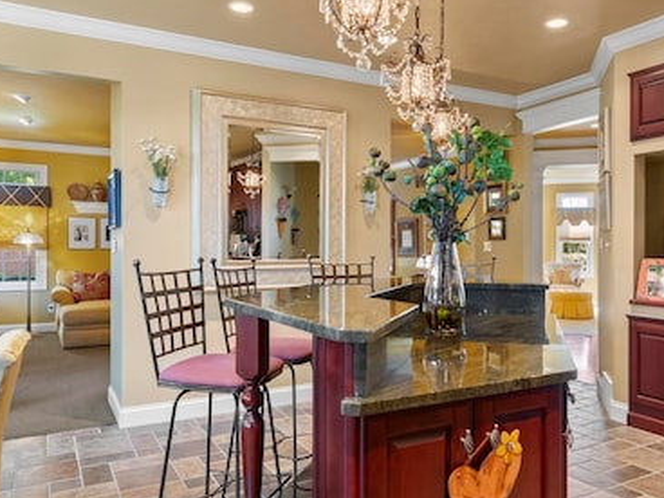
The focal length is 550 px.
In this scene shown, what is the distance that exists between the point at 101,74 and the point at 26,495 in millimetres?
2763

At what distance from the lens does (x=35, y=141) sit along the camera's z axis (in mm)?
8761

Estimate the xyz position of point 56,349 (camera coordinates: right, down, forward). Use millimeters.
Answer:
(-3481, 1281, 7417)

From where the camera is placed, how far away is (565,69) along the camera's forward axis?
188 inches

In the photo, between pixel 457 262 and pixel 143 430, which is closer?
pixel 457 262

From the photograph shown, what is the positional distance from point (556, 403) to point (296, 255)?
135 inches

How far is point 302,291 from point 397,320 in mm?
1074

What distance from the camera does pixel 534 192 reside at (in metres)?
6.24

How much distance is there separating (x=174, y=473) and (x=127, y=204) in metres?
1.96

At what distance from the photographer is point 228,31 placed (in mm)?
4155

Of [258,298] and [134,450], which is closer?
[258,298]

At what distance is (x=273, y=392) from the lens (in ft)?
15.5

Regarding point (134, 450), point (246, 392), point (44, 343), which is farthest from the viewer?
point (44, 343)

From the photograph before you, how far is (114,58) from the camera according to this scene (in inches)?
164

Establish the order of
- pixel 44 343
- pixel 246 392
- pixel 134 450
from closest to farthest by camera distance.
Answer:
pixel 246 392, pixel 134 450, pixel 44 343

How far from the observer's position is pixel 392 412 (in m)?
1.30

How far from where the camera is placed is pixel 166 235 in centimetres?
432

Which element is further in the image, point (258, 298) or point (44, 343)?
point (44, 343)

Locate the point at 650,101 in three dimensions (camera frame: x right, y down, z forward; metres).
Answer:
(2.28, -1.05, 3.79)

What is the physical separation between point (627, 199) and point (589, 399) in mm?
1774

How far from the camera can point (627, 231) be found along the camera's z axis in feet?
13.0

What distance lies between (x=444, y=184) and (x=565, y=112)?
153 inches

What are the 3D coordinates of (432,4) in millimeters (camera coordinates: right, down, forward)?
(663, -1591, 3569)
